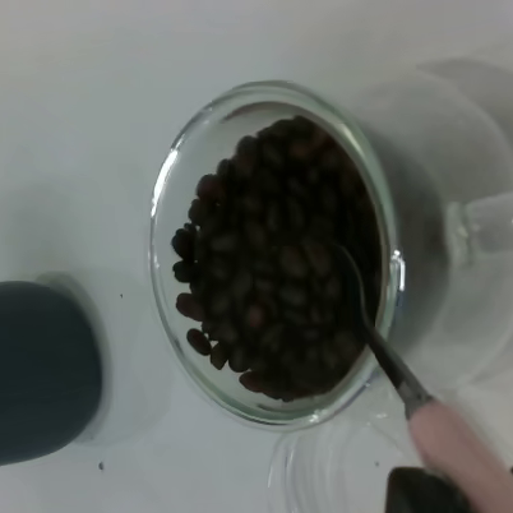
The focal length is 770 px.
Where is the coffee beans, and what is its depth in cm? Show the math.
Position in the image: (273, 257)
Edge pixels: (259, 392), (281, 121)
Size in pixels = √((281 - 259)² + (392 - 121)²) = 272 px
Physical size ≈ 7.4 cm
Depth = focal length · physical size / size in pixels = 770 · 7.4 / 272 = 20.9 cm
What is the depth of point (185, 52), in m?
0.324
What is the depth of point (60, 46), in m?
0.390
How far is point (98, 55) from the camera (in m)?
0.368
